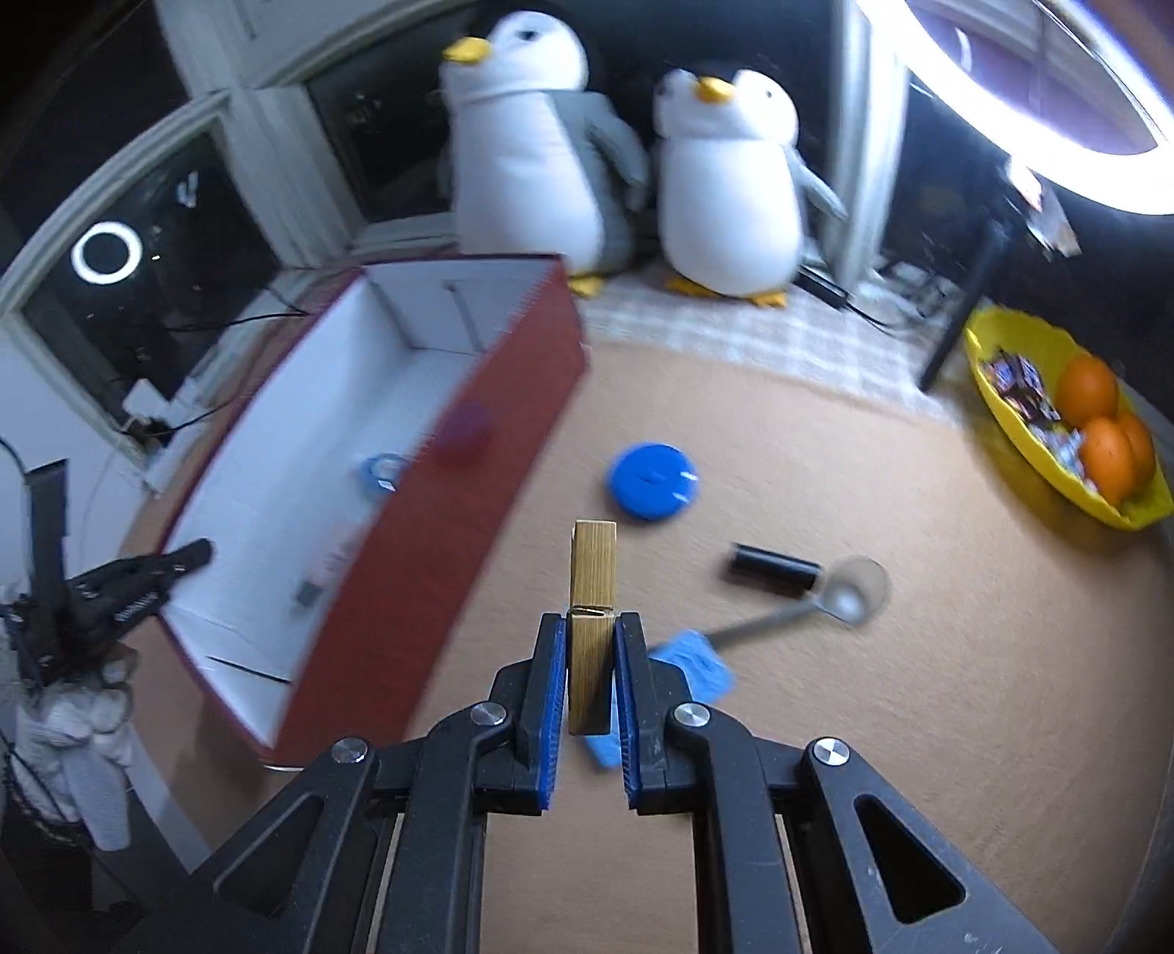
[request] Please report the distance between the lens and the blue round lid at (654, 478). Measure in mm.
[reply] That's 266 mm.
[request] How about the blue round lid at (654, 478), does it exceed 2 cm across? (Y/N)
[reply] Y
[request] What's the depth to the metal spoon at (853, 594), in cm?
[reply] I'd say 22.4 cm.
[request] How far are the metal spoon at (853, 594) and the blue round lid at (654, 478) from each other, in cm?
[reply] Estimated: 13.7 cm.
